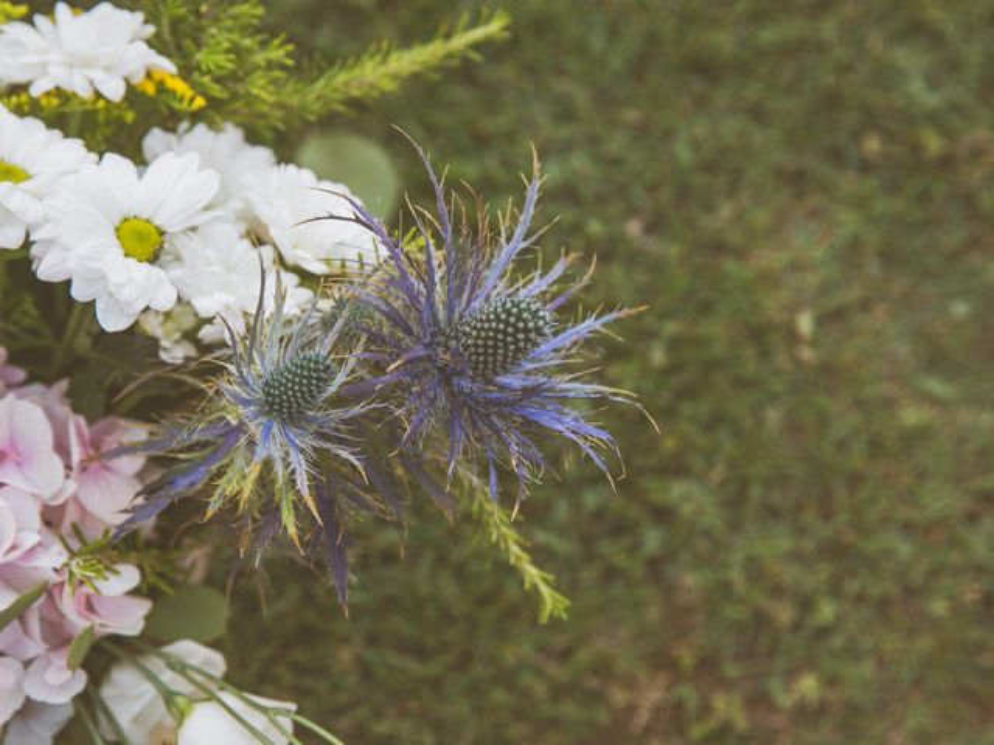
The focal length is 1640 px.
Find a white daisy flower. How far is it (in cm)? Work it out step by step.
Location: (121, 232)
Edge pixels: (70, 291), (196, 155)
Size in the image = √((196 - 70)² + (291 - 155)²) = 185 px
True size ≈ 5.5 cm
Depth = focal length × true size / size in the image = 1640 × 5.5 / 185 = 48.8 cm
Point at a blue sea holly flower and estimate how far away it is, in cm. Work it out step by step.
Location: (477, 340)
Edge pixels: (421, 154), (545, 464)
Size in the image = √((545 - 421)² + (464 - 154)²) = 334 px
True size ≈ 10.1 cm
Depth = focal length × true size / size in the image = 1640 × 10.1 / 334 = 49.6 cm
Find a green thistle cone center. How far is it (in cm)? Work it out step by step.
Location: (502, 336)
Edge pixels: (463, 357), (545, 309)
Size in the image = √((545 - 463)² + (357 - 309)²) = 95 px
True size ≈ 2.8 cm
Depth = focal length × true size / size in the image = 1640 × 2.8 / 95 = 48.3 cm
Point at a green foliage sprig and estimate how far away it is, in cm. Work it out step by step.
Location: (392, 67)
Edge pixels: (289, 106), (510, 20)
Size in the image = √((510 - 289)² + (106 - 20)²) = 237 px
True size ≈ 8.4 cm
Depth = focal length × true size / size in the image = 1640 × 8.4 / 237 = 58.1 cm
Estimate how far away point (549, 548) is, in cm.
79.5
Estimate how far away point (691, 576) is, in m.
0.81
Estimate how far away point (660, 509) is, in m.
0.82
